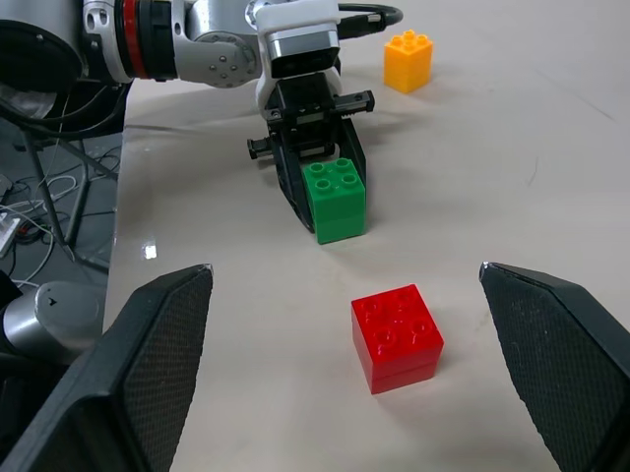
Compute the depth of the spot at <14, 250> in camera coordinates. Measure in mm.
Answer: Roughly 1198 millimetres.
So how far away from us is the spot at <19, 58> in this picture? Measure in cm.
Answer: 24.7 centimetres, roughly.
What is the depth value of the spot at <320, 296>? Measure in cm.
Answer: Roughly 22.5 centimetres from the viewpoint.
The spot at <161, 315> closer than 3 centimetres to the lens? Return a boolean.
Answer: False
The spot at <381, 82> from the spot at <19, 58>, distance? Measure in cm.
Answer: Close to 29.6 centimetres.
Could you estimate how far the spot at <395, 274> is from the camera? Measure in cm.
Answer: The camera is 22.9 centimetres from the spot at <395, 274>.
